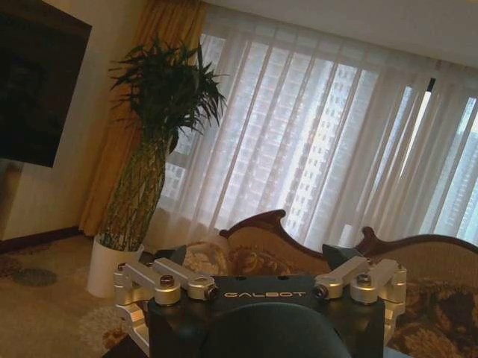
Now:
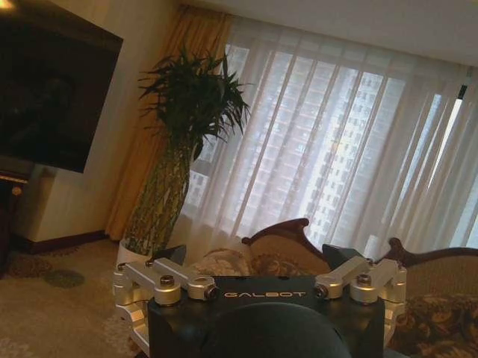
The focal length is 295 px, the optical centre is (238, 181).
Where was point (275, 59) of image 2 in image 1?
[252, 49]
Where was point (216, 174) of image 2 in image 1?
[194, 166]
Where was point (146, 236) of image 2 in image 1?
[122, 231]
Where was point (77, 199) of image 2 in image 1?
[47, 194]
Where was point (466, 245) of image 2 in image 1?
[434, 231]
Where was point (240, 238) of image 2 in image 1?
[218, 230]
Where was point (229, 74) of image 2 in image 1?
[204, 65]
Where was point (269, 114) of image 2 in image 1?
[246, 105]
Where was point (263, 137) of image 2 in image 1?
[240, 128]
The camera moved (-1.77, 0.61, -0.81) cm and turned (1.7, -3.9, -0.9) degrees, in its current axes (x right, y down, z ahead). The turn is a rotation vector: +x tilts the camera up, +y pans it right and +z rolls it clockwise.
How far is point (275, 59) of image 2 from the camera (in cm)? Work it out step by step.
In image 1: (252, 49)
Lens distortion: small
With the camera's turn undone = (252, 49) rotated by (-1.7, 3.9, 0.9) degrees = (274, 59)
Disparity in x = 274 - 275 = -1 px, too small to triangulate
Estimated depth: about 253.3 cm
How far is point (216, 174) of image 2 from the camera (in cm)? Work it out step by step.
In image 1: (194, 166)
Lens distortion: small
With the camera's turn undone = (194, 166) rotated by (-1.7, 3.9, 0.9) degrees = (215, 174)
Disparity in x = 215 - 216 = -1 px, too small to triangulate
Estimated depth: about 263.6 cm
